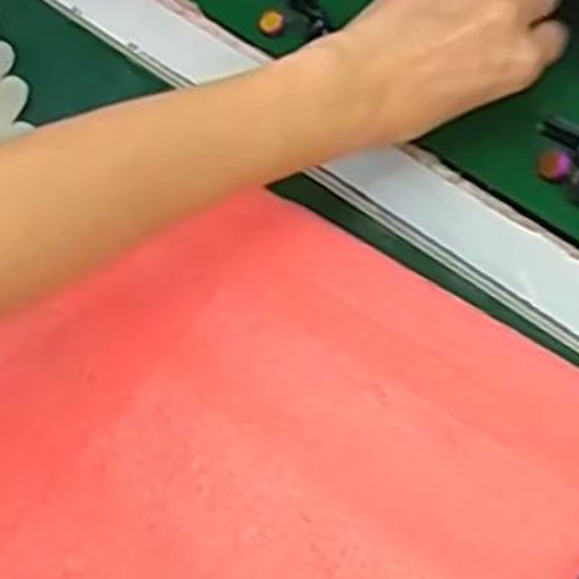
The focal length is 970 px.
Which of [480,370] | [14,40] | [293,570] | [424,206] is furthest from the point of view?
[14,40]

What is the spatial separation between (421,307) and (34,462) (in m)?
0.163

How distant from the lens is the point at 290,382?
378 mm

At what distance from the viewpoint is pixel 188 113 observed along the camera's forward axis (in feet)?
1.108

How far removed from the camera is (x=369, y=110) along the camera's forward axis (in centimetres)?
37.9

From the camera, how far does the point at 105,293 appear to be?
393 mm

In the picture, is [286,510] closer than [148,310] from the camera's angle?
Yes

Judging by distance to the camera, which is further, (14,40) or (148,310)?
(14,40)

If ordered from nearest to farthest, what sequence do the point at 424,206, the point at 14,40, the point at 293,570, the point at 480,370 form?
the point at 293,570, the point at 480,370, the point at 424,206, the point at 14,40

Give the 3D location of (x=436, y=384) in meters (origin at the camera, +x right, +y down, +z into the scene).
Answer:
(0.055, 0.036, 0.378)

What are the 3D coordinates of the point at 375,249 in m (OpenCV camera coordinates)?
(0.035, -0.017, 0.405)

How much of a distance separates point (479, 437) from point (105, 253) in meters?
0.153

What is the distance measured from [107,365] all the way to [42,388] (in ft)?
0.089

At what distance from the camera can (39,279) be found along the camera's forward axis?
12.24 inches

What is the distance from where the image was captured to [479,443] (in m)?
0.366

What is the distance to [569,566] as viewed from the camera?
0.346 meters

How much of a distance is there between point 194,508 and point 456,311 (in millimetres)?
129

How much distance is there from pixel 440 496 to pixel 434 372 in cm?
4.8

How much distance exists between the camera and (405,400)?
37.6 centimetres

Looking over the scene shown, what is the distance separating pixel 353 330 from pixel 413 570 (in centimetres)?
9.3

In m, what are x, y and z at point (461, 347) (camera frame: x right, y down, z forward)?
(0.066, 0.022, 0.385)

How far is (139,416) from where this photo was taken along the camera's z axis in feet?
1.215
